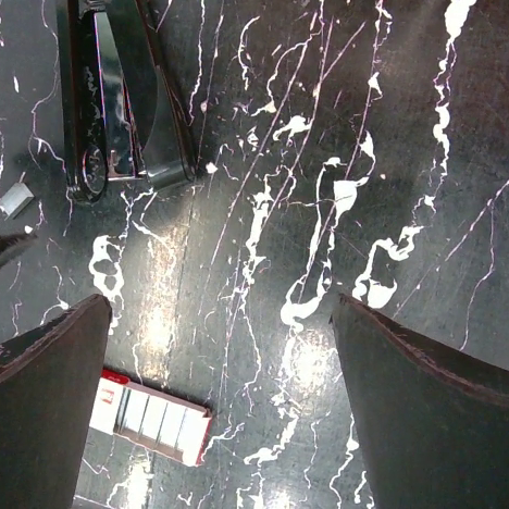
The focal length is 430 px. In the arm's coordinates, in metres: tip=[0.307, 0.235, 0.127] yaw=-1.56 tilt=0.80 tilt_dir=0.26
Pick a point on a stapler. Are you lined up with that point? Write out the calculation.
Stapler: pixel (125, 120)
Going straight down, the gripper lands at: (271, 265)
Offset right in the image: about -0.079 m
Offset up in the image: about 0.085 m
Image right, in the arm's axes = (cos(yaw), sin(yaw)) = (cos(-1.56), sin(-1.56)) = (0.011, -1.000)
Image up, in the arm's axes = (-sin(yaw), cos(yaw)) = (1.000, 0.011)
Move = offset right * image right + offset up * image up = -0.079 * (0.011, -1.000) + 0.085 * (1.000, 0.011) = (0.084, 0.080) m
New position = tip + move = (0.307, 0.235) + (0.084, 0.080) = (0.391, 0.315) m
Distance to move = sqrt(0.084^2 + 0.080^2) = 0.116 m
Lined up (within 0.02 m)? 0.116 >= 0.02, so no
